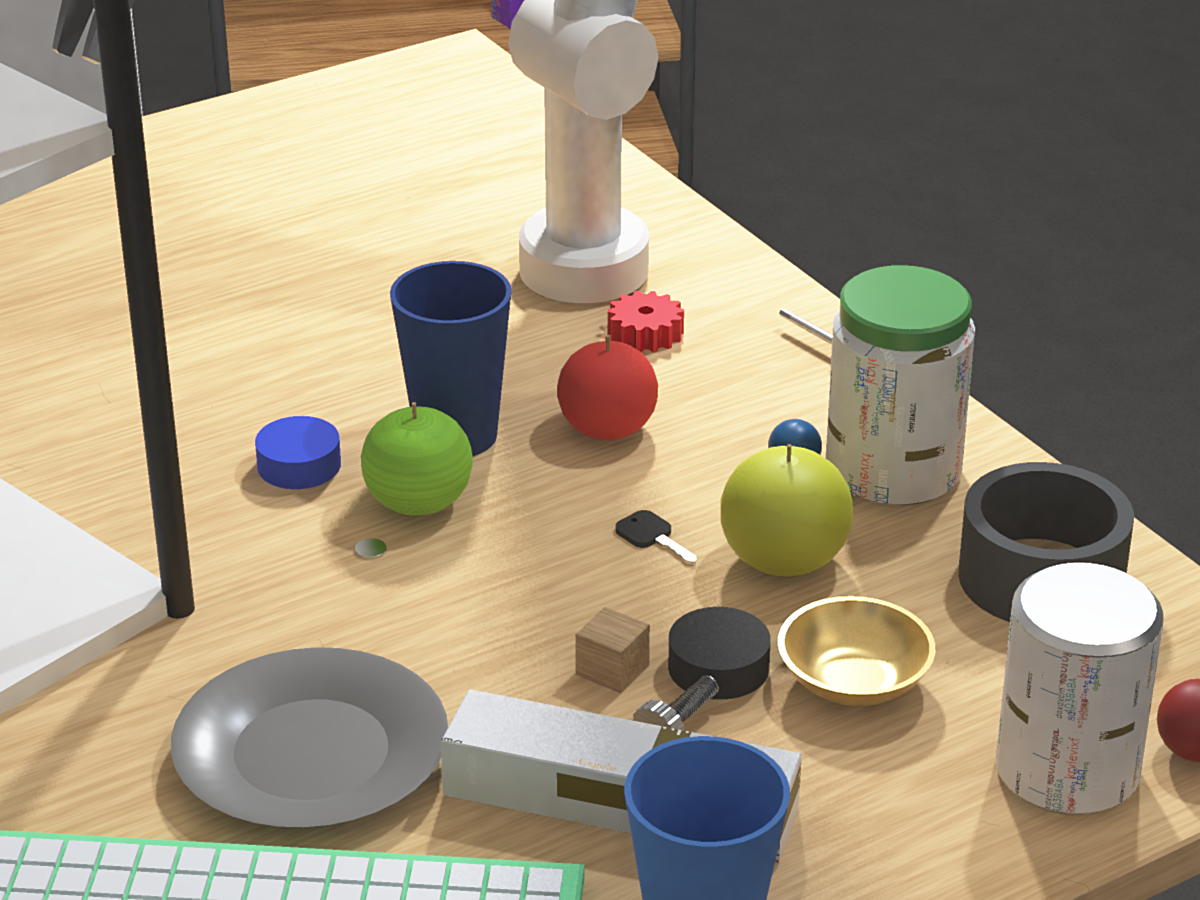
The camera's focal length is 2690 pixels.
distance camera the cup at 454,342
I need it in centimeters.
157
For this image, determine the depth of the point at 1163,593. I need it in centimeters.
151
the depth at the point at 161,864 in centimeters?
131
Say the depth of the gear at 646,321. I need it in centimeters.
172
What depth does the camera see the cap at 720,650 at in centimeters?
144
